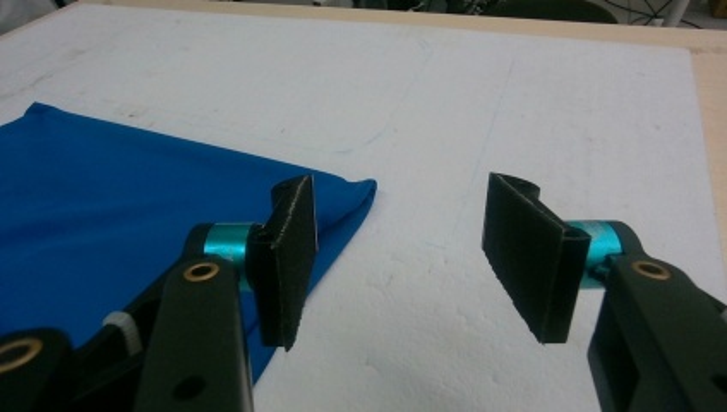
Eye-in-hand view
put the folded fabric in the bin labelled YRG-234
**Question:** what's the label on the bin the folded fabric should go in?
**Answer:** the folded fabric should go in the bin labelled YRG-234.

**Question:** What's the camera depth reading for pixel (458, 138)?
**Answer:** Roughly 0.257 m

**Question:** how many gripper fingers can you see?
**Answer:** two

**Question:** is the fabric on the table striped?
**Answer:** no, it's plain

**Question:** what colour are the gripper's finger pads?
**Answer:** black

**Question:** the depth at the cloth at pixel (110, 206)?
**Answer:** Roughly 0.242 m

